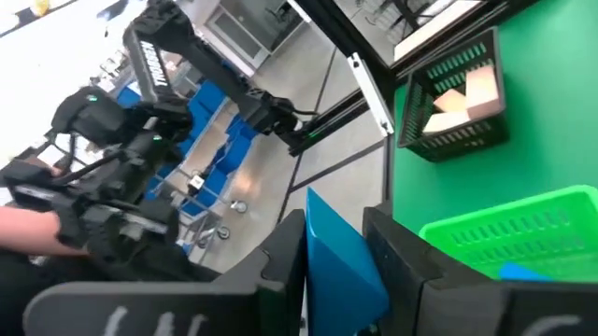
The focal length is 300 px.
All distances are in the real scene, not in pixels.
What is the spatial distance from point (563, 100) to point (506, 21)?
0.638 feet

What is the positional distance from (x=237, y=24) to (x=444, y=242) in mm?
5134

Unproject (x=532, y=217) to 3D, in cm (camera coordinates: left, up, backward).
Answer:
(-15.7, -3.2, -20.3)

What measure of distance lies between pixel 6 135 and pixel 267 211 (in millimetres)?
2538

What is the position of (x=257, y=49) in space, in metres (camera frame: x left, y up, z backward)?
(0.701, 1.949, -4.867)

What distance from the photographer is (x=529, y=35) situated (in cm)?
36.7

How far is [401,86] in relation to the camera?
53.0cm

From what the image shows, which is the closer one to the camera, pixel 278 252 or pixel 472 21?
pixel 278 252

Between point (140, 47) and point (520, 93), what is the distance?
51.7 cm

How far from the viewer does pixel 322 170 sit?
224.4cm

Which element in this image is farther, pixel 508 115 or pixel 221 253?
pixel 221 253

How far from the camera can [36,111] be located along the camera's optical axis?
112.26 inches

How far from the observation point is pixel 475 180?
308 mm

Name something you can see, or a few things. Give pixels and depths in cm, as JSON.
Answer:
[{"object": "blue block", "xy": [334, 264], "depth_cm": 7.6}]

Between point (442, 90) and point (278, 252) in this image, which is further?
point (442, 90)

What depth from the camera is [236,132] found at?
370.6 cm

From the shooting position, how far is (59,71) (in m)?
2.860

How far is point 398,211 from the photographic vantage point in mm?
360
